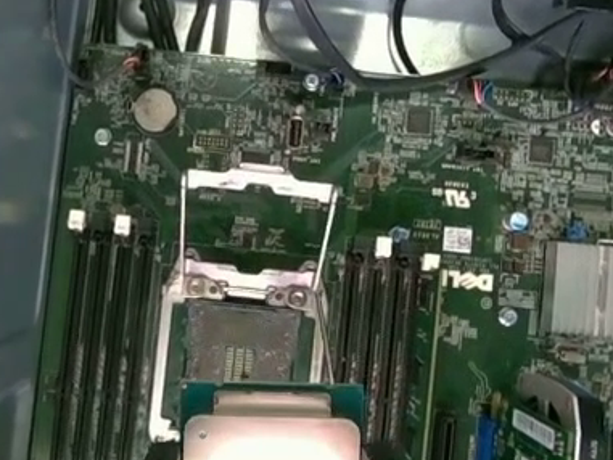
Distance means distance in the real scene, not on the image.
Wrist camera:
Query: Find the distance between pixel (436, 377) and pixel (39, 319).
Result: Looks like 18.3 cm.
Query: What's the z-distance of pixel (39, 319) from the camera?
Result: About 27.9 cm from the camera.
Query: How far is pixel (266, 98) from me, looking through this camera?
Result: It's 29.7 cm away.
Query: How far does pixel (589, 21) sit from pixel (261, 262)?
Result: About 18.8 cm, straight-line.
Query: How far is pixel (266, 98) located from pixel (94, 39)?
Result: Roughly 9.1 cm in a straight line.
